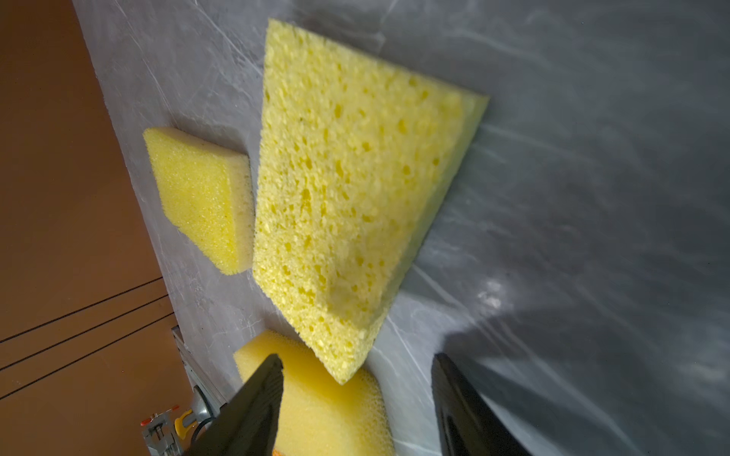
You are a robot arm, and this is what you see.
What depth would a depth sensor at the camera report for the surface at (227, 425)? Answer in a sentence.
Answer: The camera is 6.3 cm from the surface at (227, 425).
Along the viewing direction, how far away is the surface at (99, 412)? Answer in a sentence.
Answer: The depth is 43.7 cm.
Check whether the surface at (251, 282) lies at a greater depth than the surface at (397, 242). (yes/no)
Answer: yes
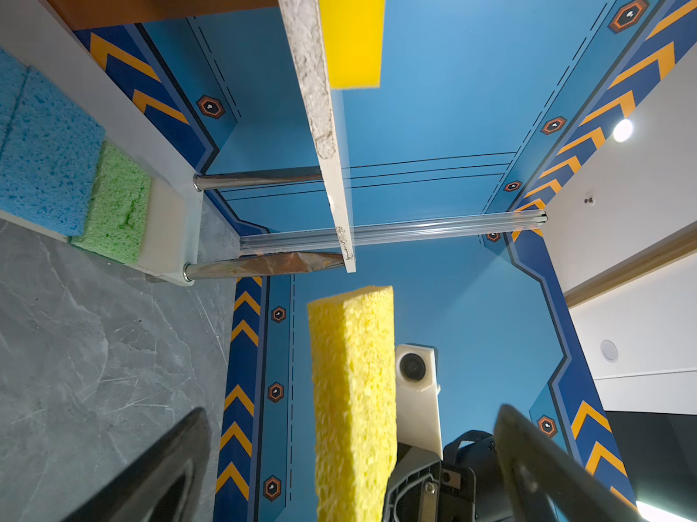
What depth would a depth sensor at the camera report for the surface at (161, 362)? Answer in a sentence.
Answer: The camera is 51.5 cm from the surface at (161, 362).
Along the viewing direction, how far away is the surface at (181, 110)? Answer in a sentence.
Answer: The depth is 53.1 cm.
Check whether the surface at (496, 282) lies at a greater depth than the surface at (641, 350). (yes/no)
Answer: no
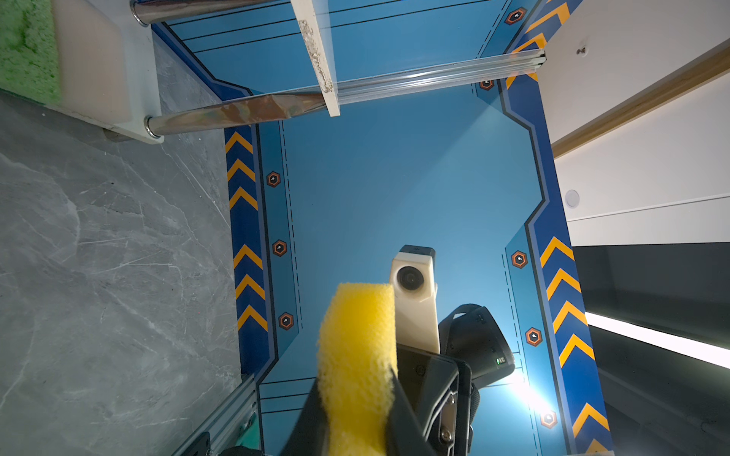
What depth would a depth sensor at the camera report for the surface at (316, 175)? Answer in a sentence.
Answer: The camera is 77.7 cm from the surface at (316, 175).
Along the viewing direction, how far away is the surface at (262, 225)? Answer in a sentence.
Answer: The depth is 76.6 cm.
Check whether the surface at (176, 228) lies at a greater depth than the surface at (144, 65). (yes/no)
Answer: yes
